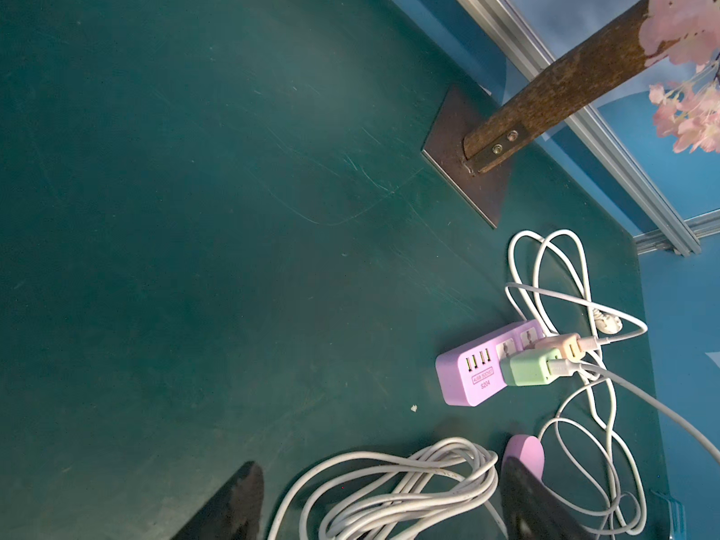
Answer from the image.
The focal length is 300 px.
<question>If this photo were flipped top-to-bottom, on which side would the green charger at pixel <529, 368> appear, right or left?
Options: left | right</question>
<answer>right</answer>
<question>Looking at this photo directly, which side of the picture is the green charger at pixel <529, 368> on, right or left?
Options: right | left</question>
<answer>right</answer>
